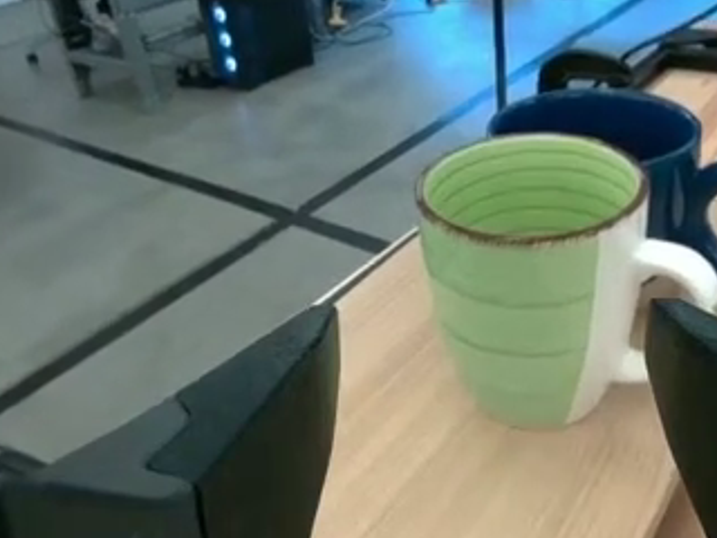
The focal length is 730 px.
- fingertips to the light green mug seen at (541,256), forward component along the tool axis only?
- 5.2 in.
- Quick one: lateral offset from the jaws to the light green mug seen at (541,256)?
- Right by 1.2 in.
- Is the dark blue mug seen at (646,124) right of the gripper or left of it?
- Right.
- how far is the dark blue mug seen at (646,124) in front of gripper along the direction its pointing
- 11.2 in.
